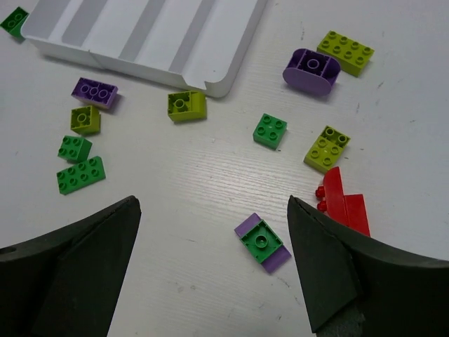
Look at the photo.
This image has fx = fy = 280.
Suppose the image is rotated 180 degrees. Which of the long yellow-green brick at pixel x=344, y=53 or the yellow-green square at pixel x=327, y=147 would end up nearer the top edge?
the yellow-green square
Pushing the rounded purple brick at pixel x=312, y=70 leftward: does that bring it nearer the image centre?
yes
